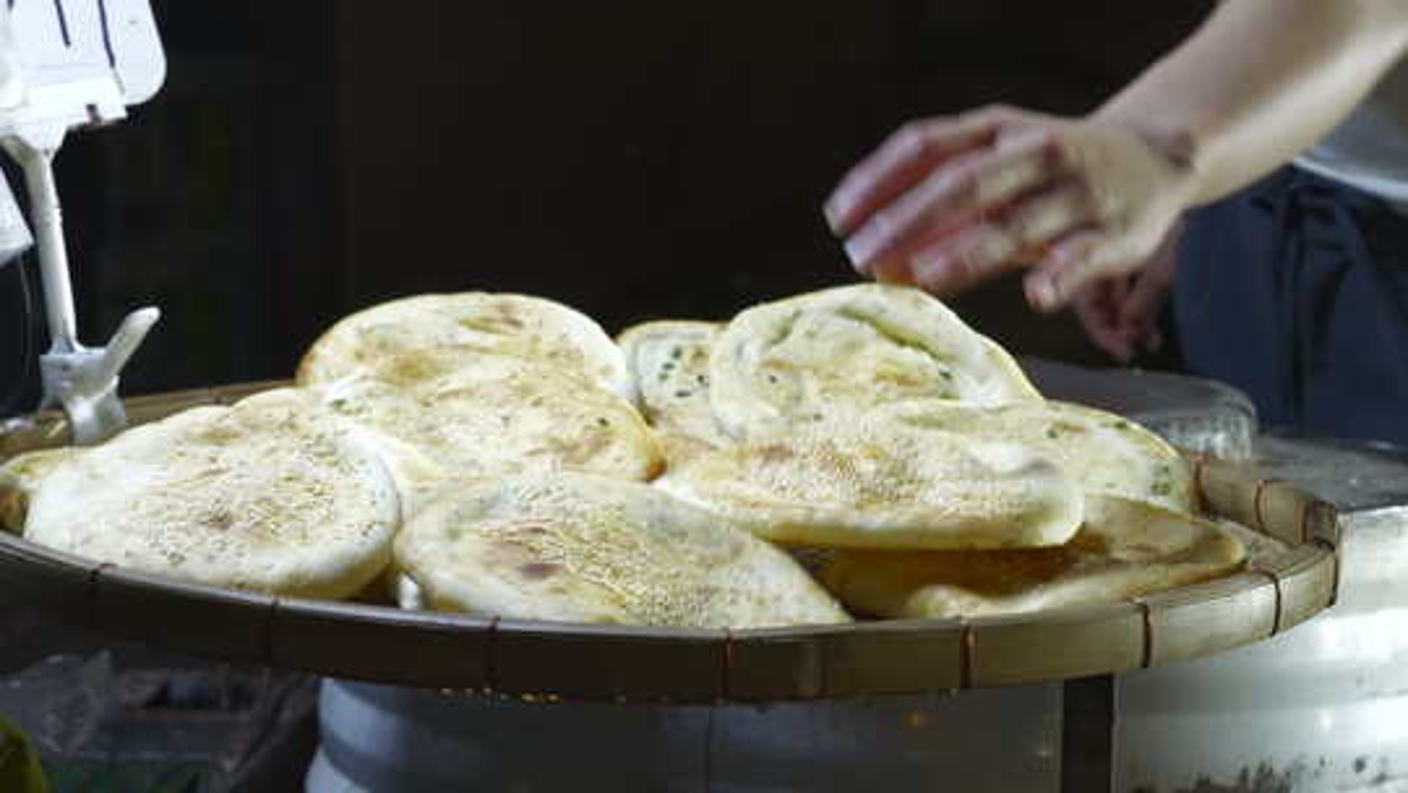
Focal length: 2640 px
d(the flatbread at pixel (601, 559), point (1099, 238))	0.37 m
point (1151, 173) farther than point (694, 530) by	0.21 m
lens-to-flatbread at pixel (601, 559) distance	1.17 m
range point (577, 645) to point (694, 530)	0.15 m
